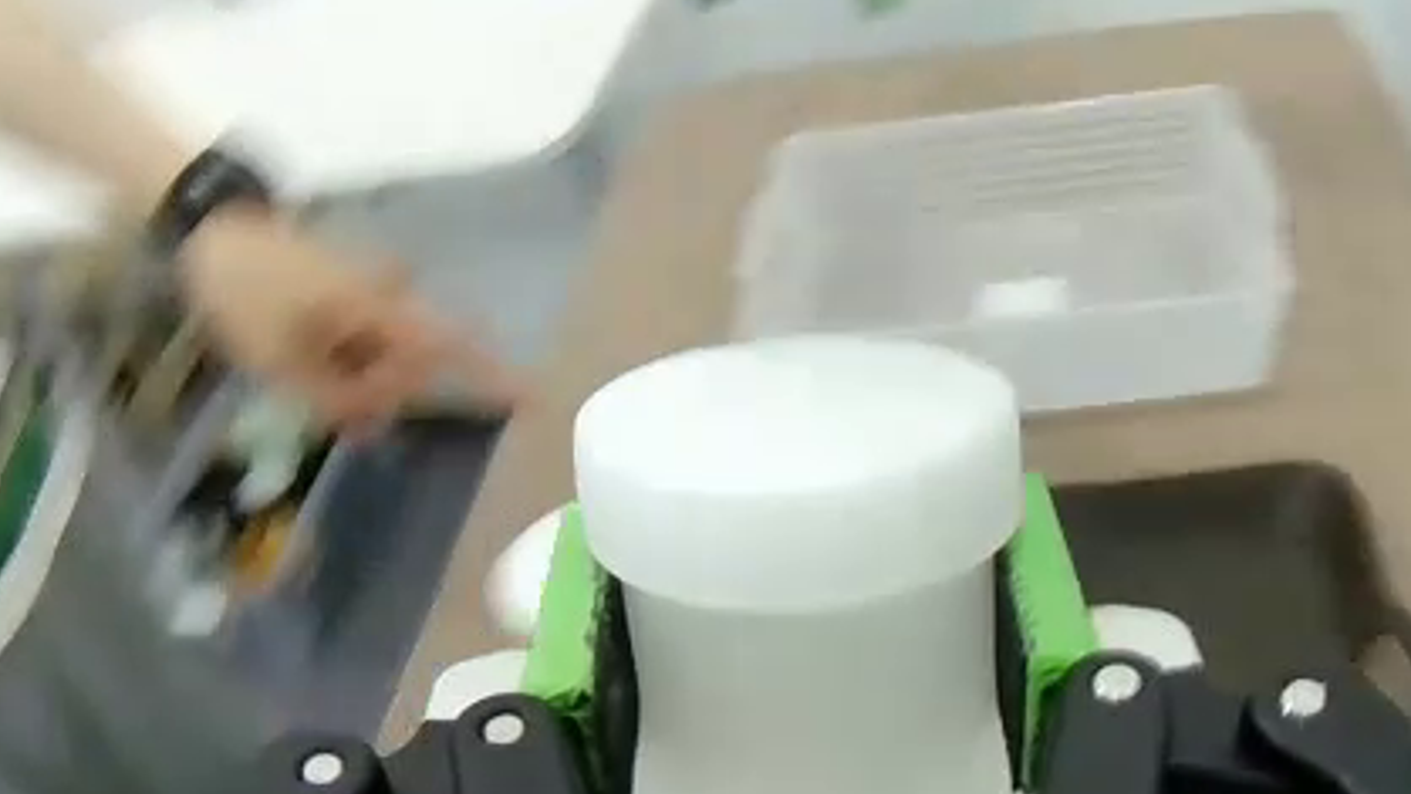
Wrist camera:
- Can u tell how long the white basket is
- The physical length of the white basket comes to roughly 29.6 cm.
